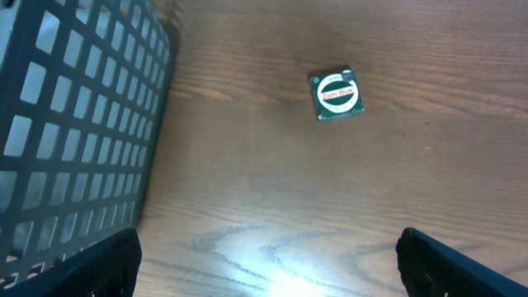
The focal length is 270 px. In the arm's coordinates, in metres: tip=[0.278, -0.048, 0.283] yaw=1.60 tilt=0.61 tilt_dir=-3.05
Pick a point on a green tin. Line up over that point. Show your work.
Green tin: at (334, 89)
Going straight down, the gripper lands at: (274, 202)
Error right in the image ~ 0.085 m
Error up in the image ~ 0.159 m
Image right, in the arm's axes = (cos(yaw), sin(yaw)) = (cos(1.60), sin(1.60)) = (-0.029, 1.000)
Image up, in the arm's axes = (-sin(yaw), cos(yaw)) = (-1.000, -0.029)
Move = error right * image right + error up * image up = 0.085 * (-0.029, 1.000) + 0.159 * (-1.000, -0.029) = (-0.161, 0.080) m
Goal = tip + move = (0.278, -0.048) + (-0.161, 0.080) = (0.117, 0.032) m
Length of the move = sqrt((-0.161)**2 + 0.080**2) = 0.180 m
Lined up before the move (within 0.02 m)? 0.180 >= 0.02, so no
